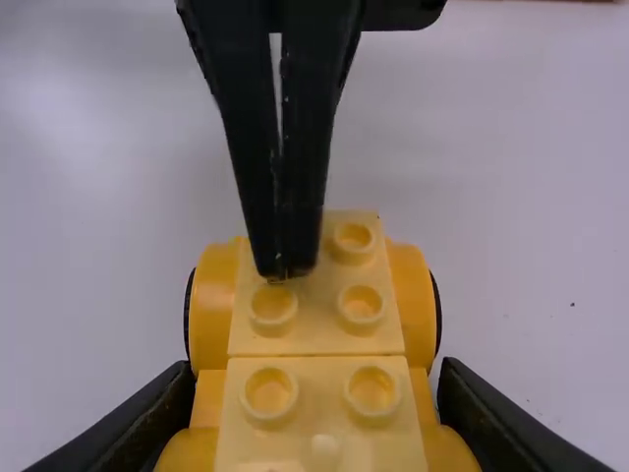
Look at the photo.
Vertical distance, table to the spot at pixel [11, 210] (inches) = 0.0
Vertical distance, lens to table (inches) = 4.1
